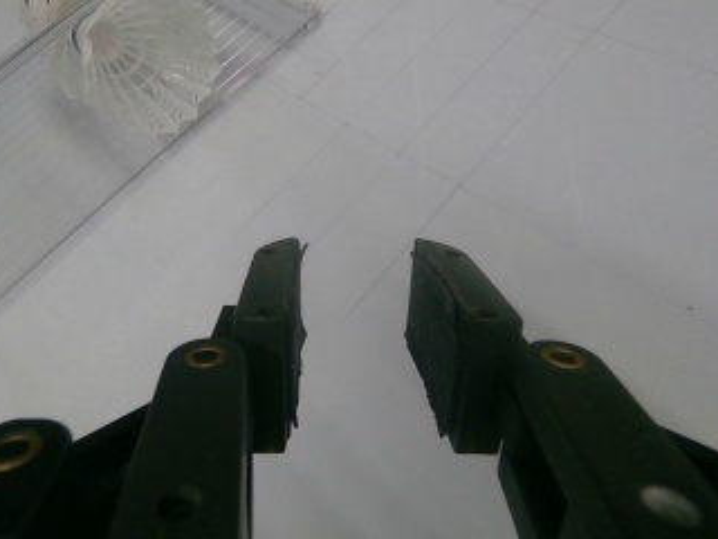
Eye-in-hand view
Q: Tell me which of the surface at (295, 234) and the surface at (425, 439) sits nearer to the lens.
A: The surface at (425, 439)
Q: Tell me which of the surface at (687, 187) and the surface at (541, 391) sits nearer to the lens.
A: The surface at (541, 391)
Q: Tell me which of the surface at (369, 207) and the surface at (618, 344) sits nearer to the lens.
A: The surface at (618, 344)
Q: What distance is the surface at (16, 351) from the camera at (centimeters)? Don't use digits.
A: Nineteen centimetres
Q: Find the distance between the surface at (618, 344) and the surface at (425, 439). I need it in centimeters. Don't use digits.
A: Seven centimetres
